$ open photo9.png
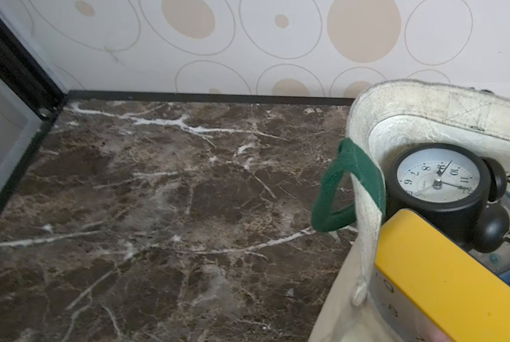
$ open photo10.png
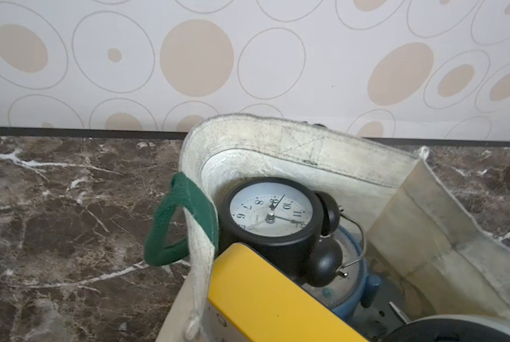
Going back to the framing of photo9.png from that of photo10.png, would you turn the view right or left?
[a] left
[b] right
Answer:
[a]
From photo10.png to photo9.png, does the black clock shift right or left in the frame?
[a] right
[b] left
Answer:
[a]
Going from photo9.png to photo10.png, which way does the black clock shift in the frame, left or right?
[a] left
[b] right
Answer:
[a]
